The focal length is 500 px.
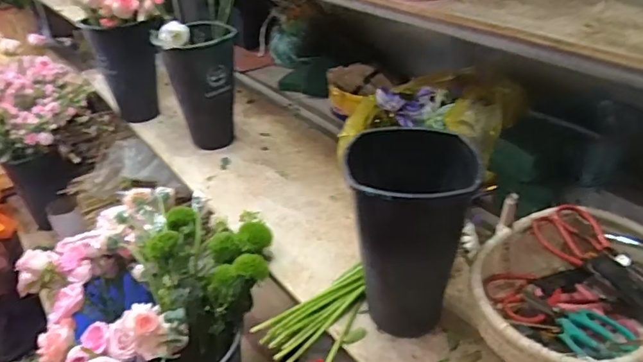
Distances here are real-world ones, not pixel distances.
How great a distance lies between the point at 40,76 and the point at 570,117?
1.715m

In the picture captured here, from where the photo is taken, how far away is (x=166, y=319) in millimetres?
922

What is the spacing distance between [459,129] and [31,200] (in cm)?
150.4

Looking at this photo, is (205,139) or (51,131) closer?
(205,139)

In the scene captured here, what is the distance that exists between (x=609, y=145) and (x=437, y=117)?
391mm

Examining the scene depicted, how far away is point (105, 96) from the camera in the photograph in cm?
194.7

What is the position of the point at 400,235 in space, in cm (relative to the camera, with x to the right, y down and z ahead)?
(10.8, 7.5, 68.0)

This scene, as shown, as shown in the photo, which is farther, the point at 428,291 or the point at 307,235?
the point at 307,235

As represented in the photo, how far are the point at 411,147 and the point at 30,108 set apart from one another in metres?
1.442

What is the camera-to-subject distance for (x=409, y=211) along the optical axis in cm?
65.3

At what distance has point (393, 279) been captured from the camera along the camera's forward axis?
728 mm

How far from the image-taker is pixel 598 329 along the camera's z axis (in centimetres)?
72.5

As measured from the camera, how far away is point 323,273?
959 mm

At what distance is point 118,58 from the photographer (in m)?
1.496

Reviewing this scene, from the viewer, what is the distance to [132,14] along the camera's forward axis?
1.436 meters

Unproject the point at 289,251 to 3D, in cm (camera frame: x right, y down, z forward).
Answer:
(-6.6, 14.3, 101.5)

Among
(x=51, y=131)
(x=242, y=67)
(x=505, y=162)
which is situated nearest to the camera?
(x=505, y=162)

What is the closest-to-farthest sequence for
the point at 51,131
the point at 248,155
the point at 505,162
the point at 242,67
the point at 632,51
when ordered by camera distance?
the point at 632,51 → the point at 505,162 → the point at 248,155 → the point at 51,131 → the point at 242,67

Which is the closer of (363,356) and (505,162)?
(363,356)

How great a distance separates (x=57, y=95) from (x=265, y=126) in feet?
2.461

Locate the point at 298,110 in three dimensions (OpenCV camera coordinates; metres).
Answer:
(-0.071, -0.218, 1.541)

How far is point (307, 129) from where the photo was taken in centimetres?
147.1

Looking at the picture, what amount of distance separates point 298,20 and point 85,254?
1.146m
